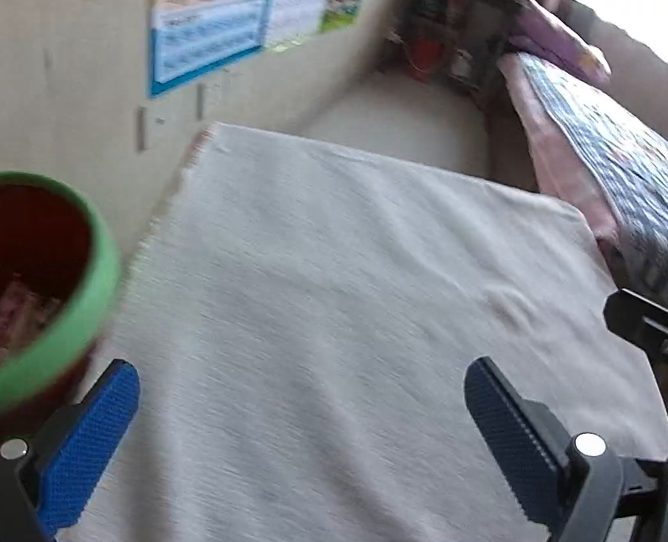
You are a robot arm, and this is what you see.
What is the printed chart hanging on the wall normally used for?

Checking dates

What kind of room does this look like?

It looks like a bedroom or living space in a home.

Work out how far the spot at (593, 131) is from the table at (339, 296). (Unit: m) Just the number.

0.884

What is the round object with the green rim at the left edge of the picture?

A bin or bucket

